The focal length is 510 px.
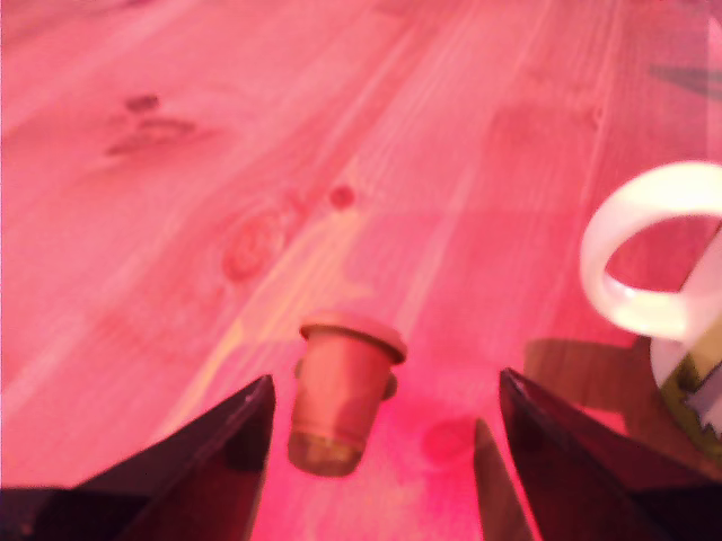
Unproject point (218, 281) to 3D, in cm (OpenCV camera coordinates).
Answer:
(-5.0, 0.2, 17.3)

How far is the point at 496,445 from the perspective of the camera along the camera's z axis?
0.14 meters

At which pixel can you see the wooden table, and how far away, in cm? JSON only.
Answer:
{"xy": [203, 203], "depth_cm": 19.6}

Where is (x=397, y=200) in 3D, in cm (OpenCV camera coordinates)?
(1.3, -3.0, 20.0)

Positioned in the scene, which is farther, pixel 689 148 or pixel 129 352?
pixel 689 148

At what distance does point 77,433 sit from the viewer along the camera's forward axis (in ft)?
0.46

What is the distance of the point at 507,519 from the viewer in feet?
0.42

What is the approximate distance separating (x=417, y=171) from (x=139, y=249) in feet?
0.36

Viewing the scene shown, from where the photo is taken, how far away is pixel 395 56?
26.7cm

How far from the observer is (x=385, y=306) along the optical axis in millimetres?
168

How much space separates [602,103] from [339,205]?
144 mm

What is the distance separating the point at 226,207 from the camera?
19.4cm

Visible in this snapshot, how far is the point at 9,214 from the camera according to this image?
0.19 m

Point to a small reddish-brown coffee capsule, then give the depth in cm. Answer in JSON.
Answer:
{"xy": [339, 389], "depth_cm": 12.5}

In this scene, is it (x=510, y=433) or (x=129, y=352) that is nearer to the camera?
(x=510, y=433)

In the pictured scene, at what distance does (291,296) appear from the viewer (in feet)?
0.56

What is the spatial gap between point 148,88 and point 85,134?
4.0 centimetres

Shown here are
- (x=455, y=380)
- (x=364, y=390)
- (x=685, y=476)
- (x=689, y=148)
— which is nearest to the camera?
(x=685, y=476)

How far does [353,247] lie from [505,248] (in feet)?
0.18
